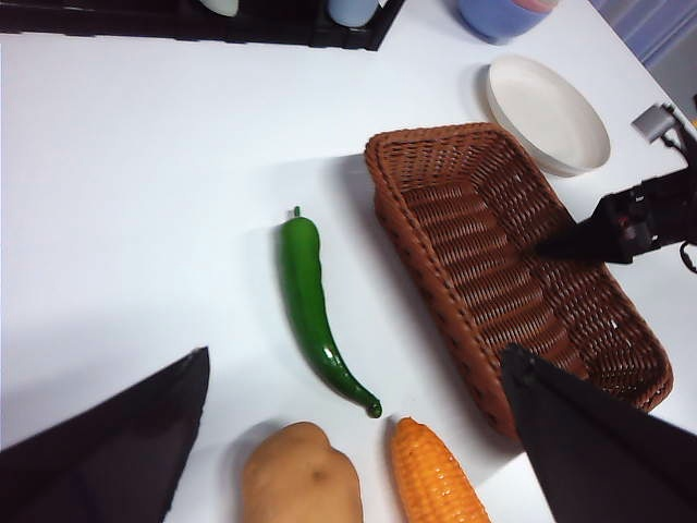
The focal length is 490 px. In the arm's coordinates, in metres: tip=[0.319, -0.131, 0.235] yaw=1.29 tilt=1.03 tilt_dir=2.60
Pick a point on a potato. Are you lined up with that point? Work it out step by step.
Potato: at (298, 479)
Spot straight below the gripper: (214, 502)
Error right in the picture ≈ 0.033 m
Error up in the picture ≈ 0.002 m
Picture right, in the arm's axes = (cos(yaw), sin(yaw)) = (cos(1.29), sin(1.29)) = (0.277, 0.961)
Picture up, in the arm's axes = (-sin(yaw), cos(yaw)) = (-0.961, 0.277)
Move = error right × picture right + error up × picture up = 0.033 × (0.277, 0.961) + 0.002 × (-0.961, 0.277) = (0.007, 0.032) m
New position = tip + move = (0.319, -0.131) + (0.007, 0.032) = (0.326, -0.099) m
Length of the move = √(0.007² + 0.032²) = 0.033 m
Lined up (within 0.02 m)? 0.033 ≥ 0.02, so no
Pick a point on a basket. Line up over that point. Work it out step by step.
Basket: at (465, 204)
Spot straight below the gripper: (214, 502)
Error right in the picture ≈ 0.194 m
Error up in the picture ≈ 0.273 m
Picture right, in the arm's axes = (cos(yaw), sin(yaw)) = (cos(1.29), sin(1.29)) = (0.277, 0.961)
Picture up, in the arm's axes = (-sin(yaw), cos(yaw)) = (-0.961, 0.277)
Move = error right × picture right + error up × picture up = 0.194 × (0.277, 0.961) + 0.273 × (-0.961, 0.277) = (-0.209, 0.262) m
New position = tip + move = (0.319, -0.131) + (-0.209, 0.262) = (0.110, 0.131) m
Length of the move = √((-0.209)² + 0.262²) = 0.335 m
Lined up before moving (within 0.02 m)? 0.335 ≥ 0.02, so no
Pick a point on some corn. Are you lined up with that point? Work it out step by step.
Corn: at (437, 493)
Spot straight below the gripper: (214, 502)
Error right in the picture ≈ 0.126 m
Error up in the picture ≈ 0.005 m
Picture right, in the arm's axes = (cos(yaw), sin(yaw)) = (cos(1.29), sin(1.29)) = (0.277, 0.961)
Picture up, in the arm's axes = (-sin(yaw), cos(yaw)) = (-0.961, 0.277)
Move = error right × picture right + error up × picture up = 0.126 × (0.277, 0.961) + 0.005 × (-0.961, 0.277) = (0.030, 0.122) m
New position = tip + move = (0.319, -0.131) + (0.030, 0.122) = (0.349, -0.009) m
Length of the move = √(0.030² + 0.122²) = 0.126 m
Lined up (within 0.02 m)? 0.126 ≥ 0.02, so no
